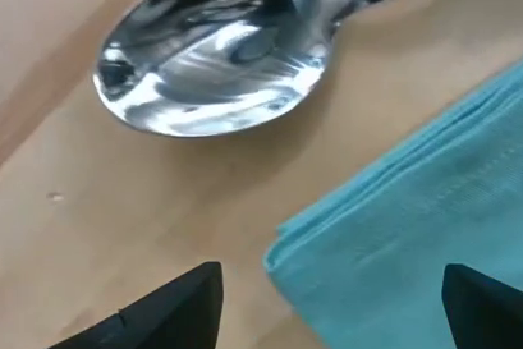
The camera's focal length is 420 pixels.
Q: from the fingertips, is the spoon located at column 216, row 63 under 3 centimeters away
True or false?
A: false
